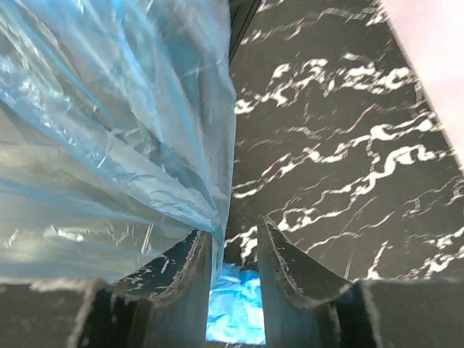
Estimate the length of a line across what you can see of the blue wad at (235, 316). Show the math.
True size ≈ 7.3 cm
Opposite edges: (235, 266), (235, 344)
Size in pixels = 344 - 266 = 78 px
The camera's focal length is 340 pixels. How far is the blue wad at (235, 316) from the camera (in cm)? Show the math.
Depth = focal length * true size / size in pixels = 340 * 7.3 / 78 = 31.8 cm
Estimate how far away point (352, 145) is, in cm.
42.5
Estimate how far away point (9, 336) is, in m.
0.031
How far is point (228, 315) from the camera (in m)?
0.317
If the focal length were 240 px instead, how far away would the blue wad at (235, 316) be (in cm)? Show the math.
Depth = focal length * true size / size in pixels = 240 * 7.3 / 78 = 22.5 cm
